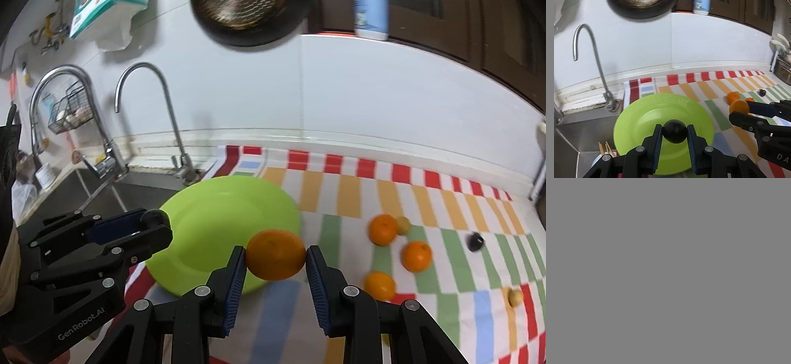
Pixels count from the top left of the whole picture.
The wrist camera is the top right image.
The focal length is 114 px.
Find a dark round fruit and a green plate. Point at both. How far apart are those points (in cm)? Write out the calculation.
Dark round fruit: pixel (674, 134), depth ≈ 11.3 cm
Green plate: pixel (638, 119), depth ≈ 26.3 cm
Gap across the image ≈ 8.7 cm
Depth gap = 26.3 - 11.3 = 15.0 cm
Distance = √(gap across the image² + depth gap²) = √(8.7² + 15.0²) = 17.3 cm
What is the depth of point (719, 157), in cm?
6.3
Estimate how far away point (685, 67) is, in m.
0.420
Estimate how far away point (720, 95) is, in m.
0.352
